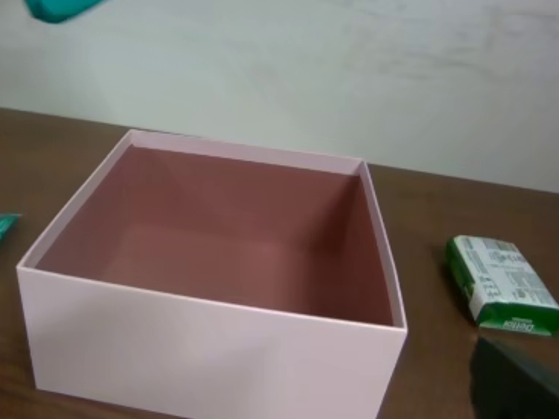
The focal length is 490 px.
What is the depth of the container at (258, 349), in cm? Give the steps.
True span ≈ 19.2 cm
Edge pixels: (32, 246), (402, 312)
Span in pixels = √((402 − 32)² + (312 − 246)²) = 376 px
Distance from the camera = focal length × true span / span in pixels = 490 × 19.2 / 376 = 25.0 cm
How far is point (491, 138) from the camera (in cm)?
56.6
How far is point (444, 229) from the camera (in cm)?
48.3
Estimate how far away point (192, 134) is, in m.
0.651
